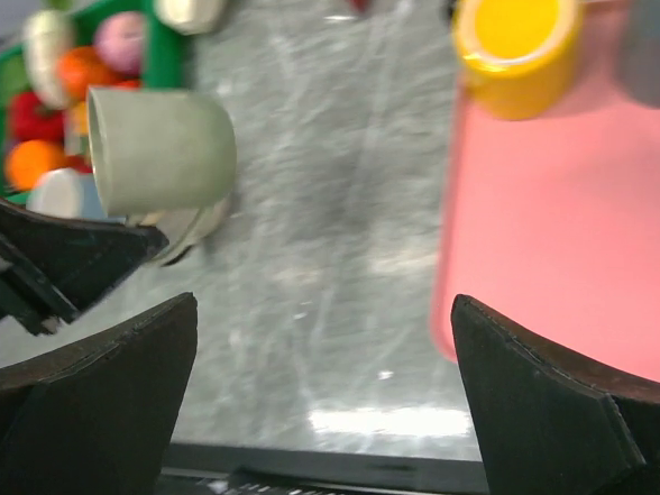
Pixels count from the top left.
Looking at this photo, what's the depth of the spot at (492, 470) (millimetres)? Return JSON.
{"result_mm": 110}
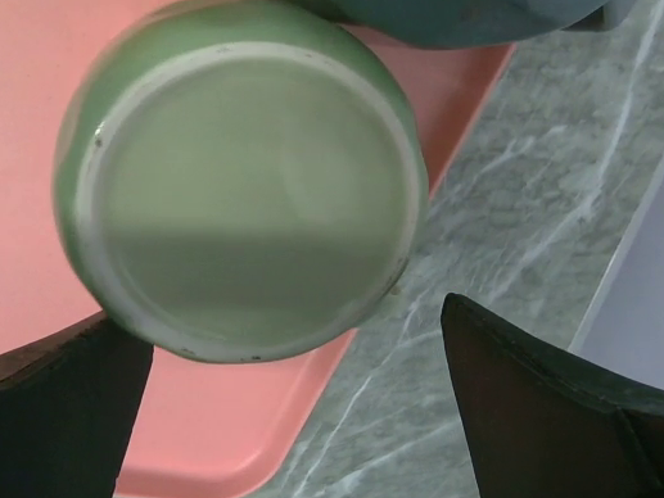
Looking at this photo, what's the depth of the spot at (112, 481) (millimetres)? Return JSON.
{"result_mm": 117}
